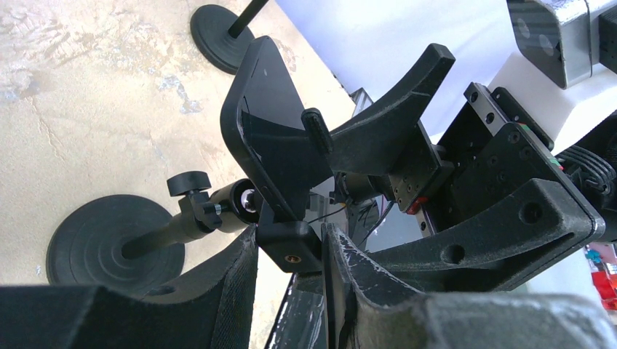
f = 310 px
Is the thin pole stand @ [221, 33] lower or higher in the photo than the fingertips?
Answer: Higher.
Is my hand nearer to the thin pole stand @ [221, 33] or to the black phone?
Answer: The black phone.
